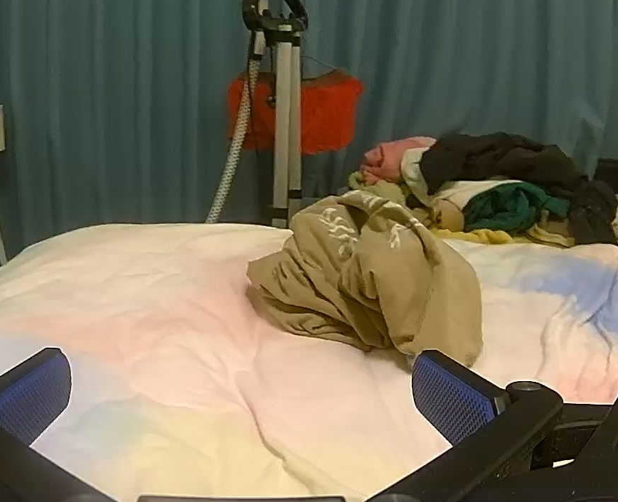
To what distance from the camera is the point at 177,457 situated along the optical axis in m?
0.319

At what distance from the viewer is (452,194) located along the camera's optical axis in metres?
1.304

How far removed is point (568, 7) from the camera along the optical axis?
1503mm

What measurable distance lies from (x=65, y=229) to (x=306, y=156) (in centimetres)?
90.1

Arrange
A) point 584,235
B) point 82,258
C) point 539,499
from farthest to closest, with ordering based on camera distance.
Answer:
point 584,235
point 82,258
point 539,499

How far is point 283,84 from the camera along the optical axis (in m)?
1.120

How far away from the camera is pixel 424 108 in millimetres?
1643

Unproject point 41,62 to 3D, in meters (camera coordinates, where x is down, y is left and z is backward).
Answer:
(-0.651, 0.910, -1.579)

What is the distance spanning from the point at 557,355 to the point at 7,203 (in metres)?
1.857

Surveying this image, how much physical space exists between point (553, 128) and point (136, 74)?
1.407m

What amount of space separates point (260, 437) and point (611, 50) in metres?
1.814

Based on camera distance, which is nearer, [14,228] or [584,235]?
[584,235]

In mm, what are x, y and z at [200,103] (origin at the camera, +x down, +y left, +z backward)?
(-474, 345, -1637)

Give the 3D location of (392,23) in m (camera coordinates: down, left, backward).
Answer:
(-0.706, -0.279, -1.551)

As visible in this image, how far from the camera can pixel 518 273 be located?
24.33 inches

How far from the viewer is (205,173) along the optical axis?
5.600 feet

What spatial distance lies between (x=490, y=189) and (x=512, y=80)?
575mm

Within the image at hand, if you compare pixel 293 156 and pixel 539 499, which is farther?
pixel 293 156

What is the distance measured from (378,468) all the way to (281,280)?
192 mm

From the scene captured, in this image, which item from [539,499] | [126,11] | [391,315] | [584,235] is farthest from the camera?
[126,11]

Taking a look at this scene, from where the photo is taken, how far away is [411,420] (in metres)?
0.360

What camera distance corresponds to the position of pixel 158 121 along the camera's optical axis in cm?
165.2

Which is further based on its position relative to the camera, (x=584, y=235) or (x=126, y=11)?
(x=126, y=11)
